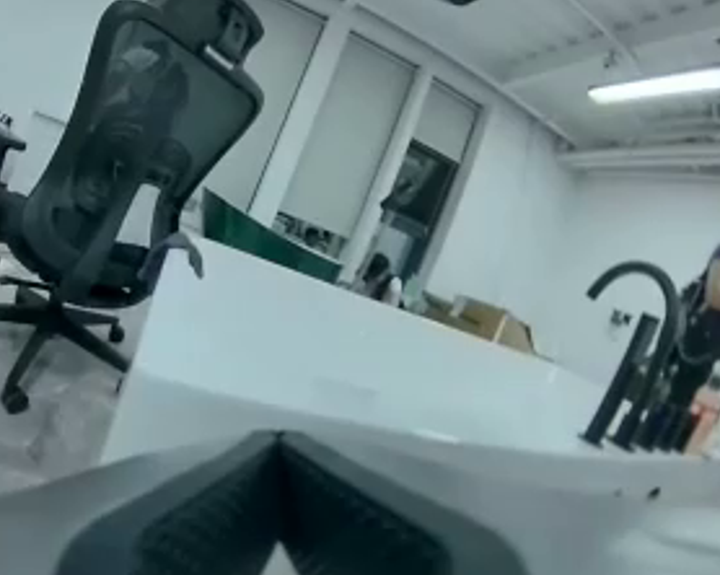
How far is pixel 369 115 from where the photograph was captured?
3.441m

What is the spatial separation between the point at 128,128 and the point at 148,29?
230 mm

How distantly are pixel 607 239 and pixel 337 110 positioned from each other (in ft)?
9.862

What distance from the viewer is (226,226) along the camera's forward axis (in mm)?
2397

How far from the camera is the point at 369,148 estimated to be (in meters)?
3.527

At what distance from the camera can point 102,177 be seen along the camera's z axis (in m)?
0.750

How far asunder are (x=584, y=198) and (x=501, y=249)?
1.200 meters

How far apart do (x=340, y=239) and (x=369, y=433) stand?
340.0 cm

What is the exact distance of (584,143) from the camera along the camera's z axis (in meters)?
4.111

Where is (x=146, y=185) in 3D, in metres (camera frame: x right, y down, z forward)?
(-0.501, -0.239, 0.805)

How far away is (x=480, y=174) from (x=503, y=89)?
0.882 metres

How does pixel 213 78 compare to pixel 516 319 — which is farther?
pixel 516 319

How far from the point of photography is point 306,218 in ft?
11.378

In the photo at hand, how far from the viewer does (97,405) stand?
90.7 centimetres

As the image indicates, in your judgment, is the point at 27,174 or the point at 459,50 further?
the point at 459,50

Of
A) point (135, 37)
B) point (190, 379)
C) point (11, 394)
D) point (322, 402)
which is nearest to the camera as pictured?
point (190, 379)

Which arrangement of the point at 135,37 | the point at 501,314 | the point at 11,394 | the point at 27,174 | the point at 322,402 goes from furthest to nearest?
the point at 501,314, the point at 27,174, the point at 11,394, the point at 135,37, the point at 322,402

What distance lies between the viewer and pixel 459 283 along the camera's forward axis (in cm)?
403.2

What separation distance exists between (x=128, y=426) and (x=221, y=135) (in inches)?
34.74

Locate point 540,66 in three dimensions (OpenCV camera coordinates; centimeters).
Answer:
(166.2, -186.6, 307.7)

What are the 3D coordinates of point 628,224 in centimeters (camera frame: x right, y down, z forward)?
(270.4, -55.7, 367.4)

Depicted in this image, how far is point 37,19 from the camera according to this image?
2.014 m

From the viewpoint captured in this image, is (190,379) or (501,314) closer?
(190,379)
